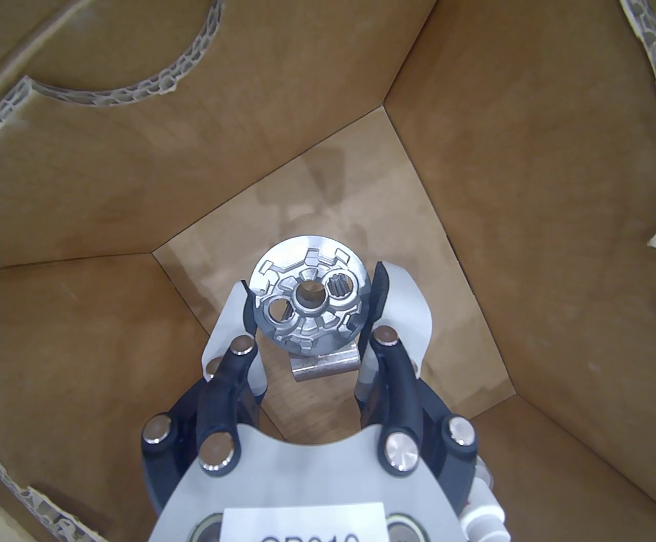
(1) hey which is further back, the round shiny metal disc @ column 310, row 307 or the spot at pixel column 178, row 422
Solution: The round shiny metal disc @ column 310, row 307.
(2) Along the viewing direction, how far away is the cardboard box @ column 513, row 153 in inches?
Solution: 4.1 inches.
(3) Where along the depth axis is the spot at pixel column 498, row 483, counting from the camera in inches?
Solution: 7.0 inches.
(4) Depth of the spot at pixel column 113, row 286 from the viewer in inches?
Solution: 5.9 inches.
